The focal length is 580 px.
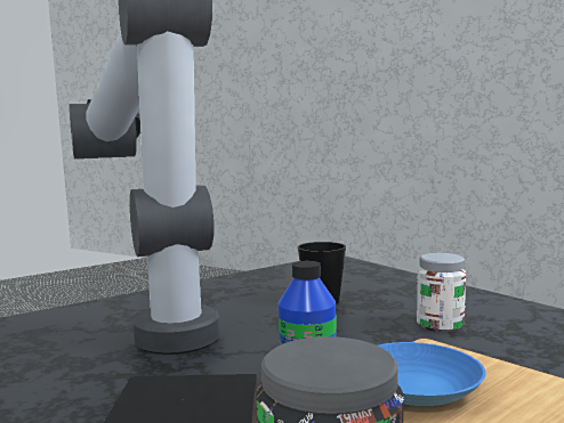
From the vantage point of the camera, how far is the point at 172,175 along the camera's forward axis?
71.1 centimetres

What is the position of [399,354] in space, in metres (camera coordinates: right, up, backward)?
(0.136, -0.166, -0.668)

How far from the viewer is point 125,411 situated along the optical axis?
478 millimetres

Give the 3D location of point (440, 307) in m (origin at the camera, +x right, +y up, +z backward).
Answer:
(0.213, -0.129, -0.778)

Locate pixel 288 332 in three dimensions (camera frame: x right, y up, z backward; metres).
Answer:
(0.006, -0.125, -0.594)

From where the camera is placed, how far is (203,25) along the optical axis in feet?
2.20

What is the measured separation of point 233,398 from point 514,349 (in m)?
0.40

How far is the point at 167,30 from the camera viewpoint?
0.66 metres

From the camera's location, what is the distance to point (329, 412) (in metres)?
0.30

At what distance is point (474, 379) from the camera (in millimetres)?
598

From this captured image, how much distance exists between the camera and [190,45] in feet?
2.26

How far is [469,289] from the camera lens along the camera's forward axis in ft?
3.26

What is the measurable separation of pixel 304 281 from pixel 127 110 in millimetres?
395

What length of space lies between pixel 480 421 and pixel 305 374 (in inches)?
12.26

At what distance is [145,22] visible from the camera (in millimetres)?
647
